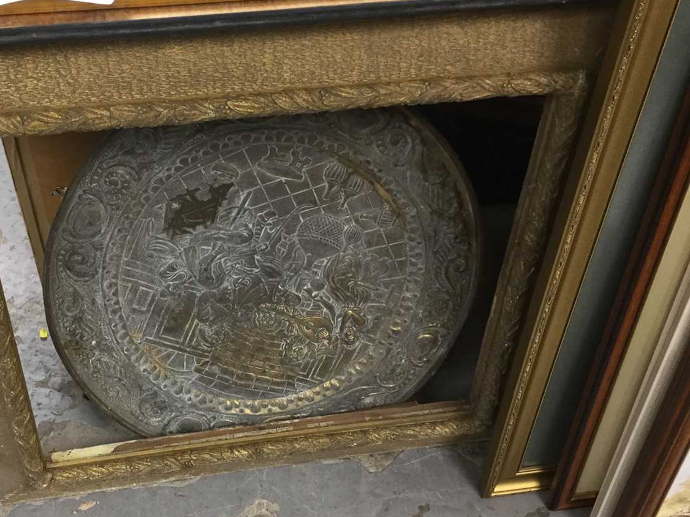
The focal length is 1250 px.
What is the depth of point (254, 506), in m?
1.714
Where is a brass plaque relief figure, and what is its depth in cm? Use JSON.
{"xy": [261, 267], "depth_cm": 163.1}
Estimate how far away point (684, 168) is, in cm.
133.8
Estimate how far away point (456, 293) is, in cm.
166.0
